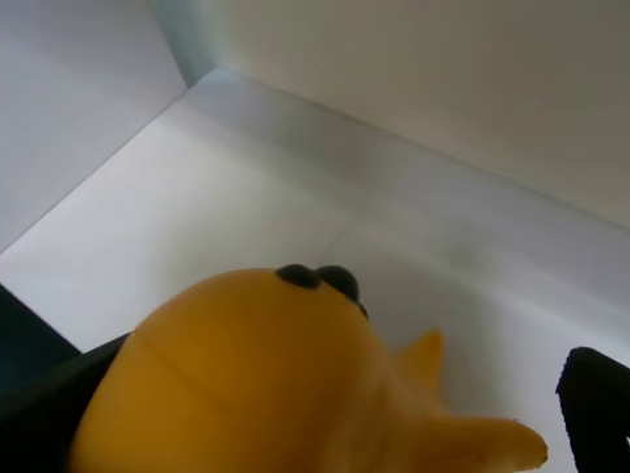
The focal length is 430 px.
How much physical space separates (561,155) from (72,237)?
27.3 centimetres

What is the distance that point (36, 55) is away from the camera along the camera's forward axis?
229 mm

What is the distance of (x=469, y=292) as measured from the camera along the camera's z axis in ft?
0.680

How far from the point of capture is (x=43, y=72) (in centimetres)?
23.5

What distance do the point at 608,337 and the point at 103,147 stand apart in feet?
1.004

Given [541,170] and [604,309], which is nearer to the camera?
[604,309]

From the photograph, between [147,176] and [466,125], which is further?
[147,176]

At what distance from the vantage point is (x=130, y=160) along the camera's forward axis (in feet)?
0.937

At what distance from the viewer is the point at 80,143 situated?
0.268 meters

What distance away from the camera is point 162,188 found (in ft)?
0.883

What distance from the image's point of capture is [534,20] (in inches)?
6.61

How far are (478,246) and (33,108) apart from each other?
25.1 centimetres

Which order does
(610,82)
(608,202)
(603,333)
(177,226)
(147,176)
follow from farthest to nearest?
(147,176) → (177,226) → (608,202) → (603,333) → (610,82)

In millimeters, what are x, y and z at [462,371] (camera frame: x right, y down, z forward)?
(67, 61, 187)

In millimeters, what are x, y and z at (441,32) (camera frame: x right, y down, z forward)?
(60, -96, 197)

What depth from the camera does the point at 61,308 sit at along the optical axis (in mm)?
230

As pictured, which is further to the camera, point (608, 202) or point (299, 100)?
point (299, 100)

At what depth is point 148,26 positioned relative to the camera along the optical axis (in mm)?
273

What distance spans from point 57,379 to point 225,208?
18.2cm

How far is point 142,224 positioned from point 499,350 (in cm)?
20.6

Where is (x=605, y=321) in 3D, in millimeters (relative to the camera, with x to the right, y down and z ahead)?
(137, 40, 191)

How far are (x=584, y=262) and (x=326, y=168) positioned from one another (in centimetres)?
15.1

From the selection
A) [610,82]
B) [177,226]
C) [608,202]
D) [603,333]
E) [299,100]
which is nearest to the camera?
[610,82]
